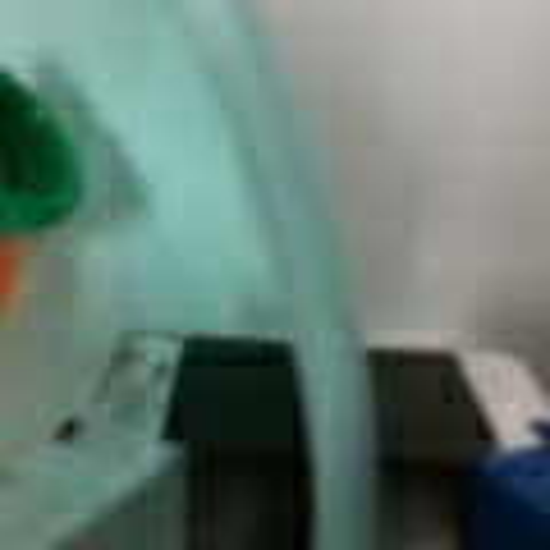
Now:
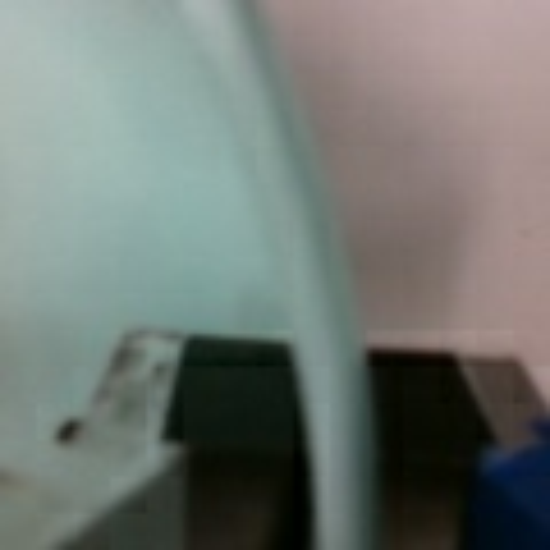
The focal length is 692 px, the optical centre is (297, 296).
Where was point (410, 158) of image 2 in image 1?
out of view
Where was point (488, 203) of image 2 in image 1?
out of view
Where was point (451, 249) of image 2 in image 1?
out of view
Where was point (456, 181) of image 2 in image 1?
out of view
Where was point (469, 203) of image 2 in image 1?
out of view
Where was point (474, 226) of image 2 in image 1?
out of view
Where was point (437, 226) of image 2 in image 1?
out of view
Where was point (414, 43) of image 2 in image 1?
out of view
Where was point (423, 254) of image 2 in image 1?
out of view
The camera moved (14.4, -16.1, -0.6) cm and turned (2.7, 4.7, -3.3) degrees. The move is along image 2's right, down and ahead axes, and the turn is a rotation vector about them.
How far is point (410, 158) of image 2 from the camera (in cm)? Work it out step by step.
In image 1: out of view, so can't triangulate
Estimated depth ≈ 18.1 cm
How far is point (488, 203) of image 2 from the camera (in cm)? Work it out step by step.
In image 1: out of view, so can't triangulate
Estimated depth ≈ 18.3 cm
